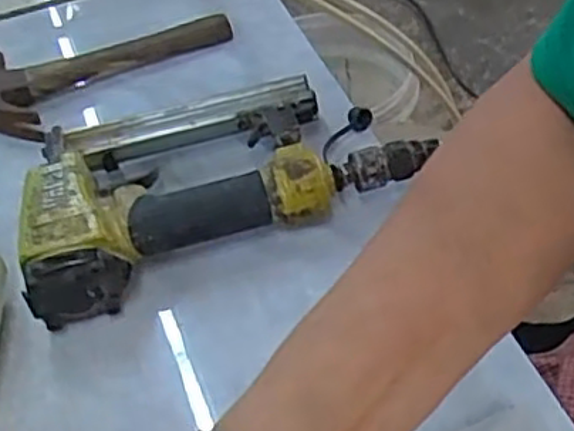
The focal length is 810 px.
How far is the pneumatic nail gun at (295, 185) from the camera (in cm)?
49.4
